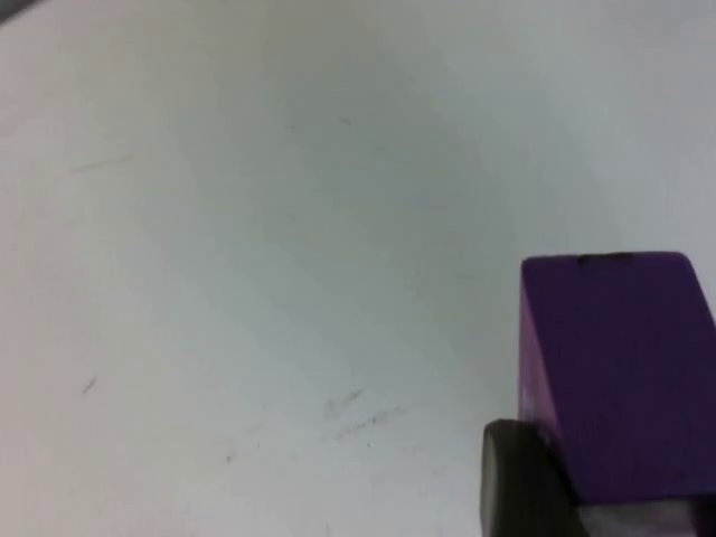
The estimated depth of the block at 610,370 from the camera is 10.6 centimetres.
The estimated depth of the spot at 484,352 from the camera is 27.6 centimetres.
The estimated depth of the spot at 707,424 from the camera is 9.9 centimetres.
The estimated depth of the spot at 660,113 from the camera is 26.2 centimetres.
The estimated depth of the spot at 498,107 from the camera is 26.7 centimetres.
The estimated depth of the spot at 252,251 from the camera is 28.1 centimetres.
